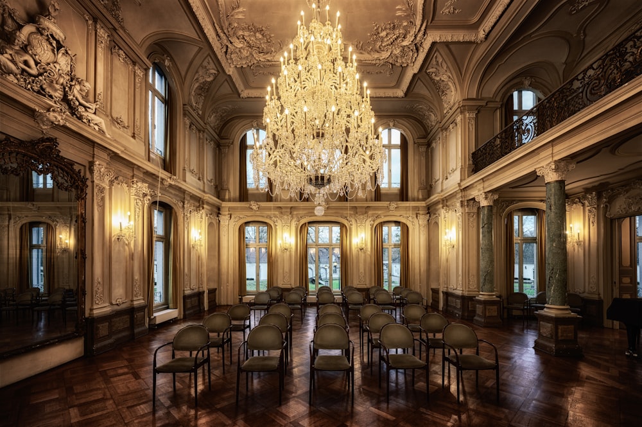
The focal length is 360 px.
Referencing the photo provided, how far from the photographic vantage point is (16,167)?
4.75 meters

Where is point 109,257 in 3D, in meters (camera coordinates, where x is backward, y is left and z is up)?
(-6.52, 3.88, -0.80)

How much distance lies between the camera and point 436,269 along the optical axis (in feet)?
41.0

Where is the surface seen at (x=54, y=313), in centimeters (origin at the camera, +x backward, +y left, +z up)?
(-542, 405, -152)

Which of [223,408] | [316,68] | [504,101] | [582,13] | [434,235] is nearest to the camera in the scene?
[223,408]

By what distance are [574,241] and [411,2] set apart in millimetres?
7581

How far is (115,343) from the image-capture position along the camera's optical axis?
6.54 metres

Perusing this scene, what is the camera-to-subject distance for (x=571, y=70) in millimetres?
8875

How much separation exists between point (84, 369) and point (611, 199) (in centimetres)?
1158

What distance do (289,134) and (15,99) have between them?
3.77 m

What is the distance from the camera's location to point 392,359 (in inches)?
176

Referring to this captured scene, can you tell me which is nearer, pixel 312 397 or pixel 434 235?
pixel 312 397

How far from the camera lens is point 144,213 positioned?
25.5 feet

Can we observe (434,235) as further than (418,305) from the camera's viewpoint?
Yes

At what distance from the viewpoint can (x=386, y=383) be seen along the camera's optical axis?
486 centimetres

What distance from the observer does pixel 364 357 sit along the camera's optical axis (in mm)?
6035

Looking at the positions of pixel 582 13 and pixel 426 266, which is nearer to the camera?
pixel 582 13

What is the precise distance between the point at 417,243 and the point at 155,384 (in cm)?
1034

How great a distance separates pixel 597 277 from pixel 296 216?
29.9 ft

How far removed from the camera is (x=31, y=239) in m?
5.05

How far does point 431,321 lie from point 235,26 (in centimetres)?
773

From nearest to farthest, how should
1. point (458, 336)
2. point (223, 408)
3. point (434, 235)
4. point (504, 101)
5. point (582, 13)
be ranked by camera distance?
point (223, 408), point (458, 336), point (582, 13), point (504, 101), point (434, 235)

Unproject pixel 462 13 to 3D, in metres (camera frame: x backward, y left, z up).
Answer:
(-7.83, -3.12, 4.40)
